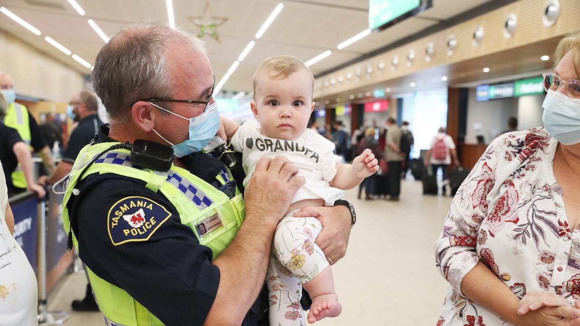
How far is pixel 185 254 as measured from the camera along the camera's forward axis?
923 mm

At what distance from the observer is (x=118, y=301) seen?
1.01 meters

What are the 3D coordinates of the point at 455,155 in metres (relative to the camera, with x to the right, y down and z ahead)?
(4.21, -0.19, 9.93)

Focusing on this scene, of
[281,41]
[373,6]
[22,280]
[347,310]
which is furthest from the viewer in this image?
[281,41]

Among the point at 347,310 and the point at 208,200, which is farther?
the point at 347,310

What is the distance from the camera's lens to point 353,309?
3.40 meters

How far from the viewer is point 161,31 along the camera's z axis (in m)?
1.12

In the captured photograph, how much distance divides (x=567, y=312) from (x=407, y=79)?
10992mm

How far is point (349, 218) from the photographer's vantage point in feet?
5.01

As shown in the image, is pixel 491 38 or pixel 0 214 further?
pixel 491 38

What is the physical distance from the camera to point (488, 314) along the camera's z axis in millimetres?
1351

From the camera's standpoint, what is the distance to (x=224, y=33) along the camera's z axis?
10.1 m

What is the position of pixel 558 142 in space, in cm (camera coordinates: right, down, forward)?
(99, -8, 144)

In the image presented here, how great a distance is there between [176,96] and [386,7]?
18.1ft

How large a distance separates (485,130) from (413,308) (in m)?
13.8

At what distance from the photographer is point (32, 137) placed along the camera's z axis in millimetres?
3984

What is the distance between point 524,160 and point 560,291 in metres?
0.46

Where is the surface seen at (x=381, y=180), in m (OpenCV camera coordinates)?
(2.11, 0.41, 9.00)

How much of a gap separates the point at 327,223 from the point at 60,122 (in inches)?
548

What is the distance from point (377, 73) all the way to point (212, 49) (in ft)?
16.8

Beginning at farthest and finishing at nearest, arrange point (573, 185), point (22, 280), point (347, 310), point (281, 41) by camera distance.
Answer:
1. point (281, 41)
2. point (347, 310)
3. point (573, 185)
4. point (22, 280)

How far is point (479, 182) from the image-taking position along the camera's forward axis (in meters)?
1.45

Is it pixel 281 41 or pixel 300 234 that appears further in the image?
pixel 281 41
